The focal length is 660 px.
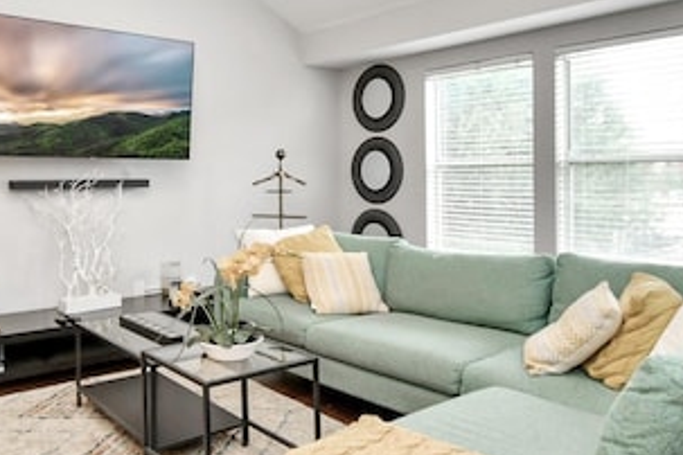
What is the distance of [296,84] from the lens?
5.59 m

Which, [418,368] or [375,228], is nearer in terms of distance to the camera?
[418,368]

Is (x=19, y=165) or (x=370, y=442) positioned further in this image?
(x=19, y=165)

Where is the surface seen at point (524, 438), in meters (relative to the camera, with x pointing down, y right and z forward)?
(0.63, 0.53, 2.14)

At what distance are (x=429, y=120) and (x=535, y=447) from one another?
353 cm

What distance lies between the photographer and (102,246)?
4.34m

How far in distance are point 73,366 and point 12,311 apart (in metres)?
0.59

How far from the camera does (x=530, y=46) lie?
15.0 ft

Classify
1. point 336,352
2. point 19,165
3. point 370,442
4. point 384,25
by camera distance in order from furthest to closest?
point 384,25 > point 19,165 > point 336,352 > point 370,442

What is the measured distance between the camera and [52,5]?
4.05 meters

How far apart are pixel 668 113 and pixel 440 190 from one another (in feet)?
5.55

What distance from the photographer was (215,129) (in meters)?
5.01

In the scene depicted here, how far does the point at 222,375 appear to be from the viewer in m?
2.45

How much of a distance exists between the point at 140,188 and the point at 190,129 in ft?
1.88

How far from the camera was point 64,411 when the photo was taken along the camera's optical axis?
3.28 metres

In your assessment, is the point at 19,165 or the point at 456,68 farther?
the point at 456,68

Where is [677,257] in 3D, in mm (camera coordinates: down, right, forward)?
(151, 1870, 4067)

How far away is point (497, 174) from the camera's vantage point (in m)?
4.91

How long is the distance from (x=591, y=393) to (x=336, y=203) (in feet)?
11.9

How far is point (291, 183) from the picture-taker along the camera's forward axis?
220 inches

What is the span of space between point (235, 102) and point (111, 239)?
4.93 feet

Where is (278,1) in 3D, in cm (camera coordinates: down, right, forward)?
(-185, -53, 519)

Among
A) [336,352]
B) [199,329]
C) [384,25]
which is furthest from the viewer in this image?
[384,25]
